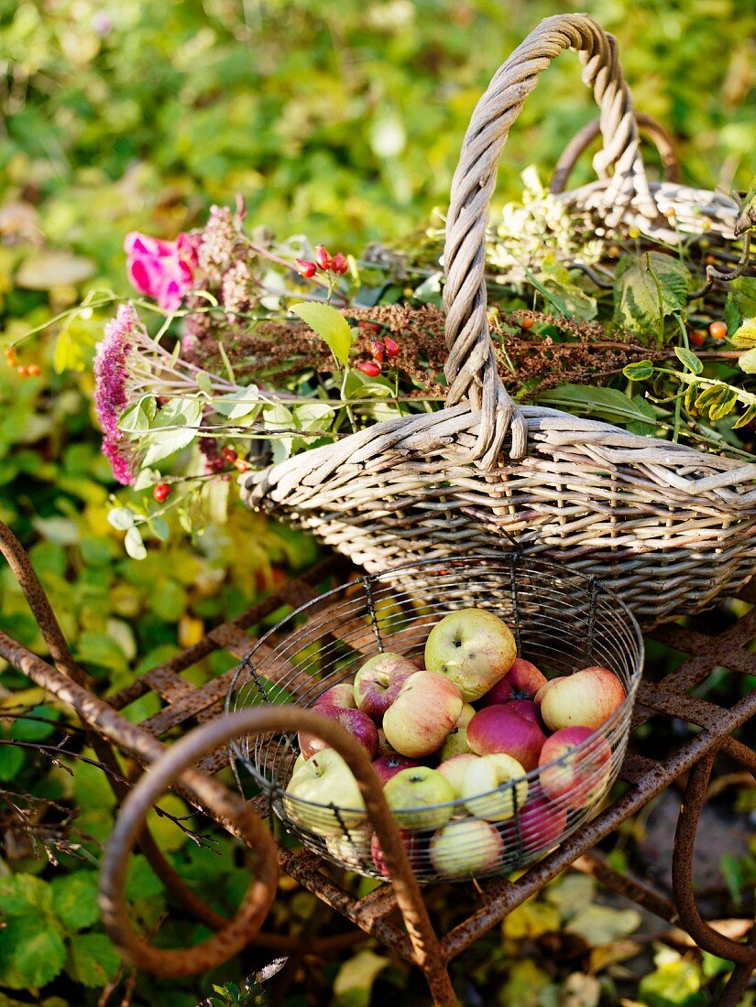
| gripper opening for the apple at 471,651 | 2.5 inches |
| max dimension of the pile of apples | 9.7 inches |
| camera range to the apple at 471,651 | 38.2 inches |
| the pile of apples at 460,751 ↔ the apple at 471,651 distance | 2.9 inches |
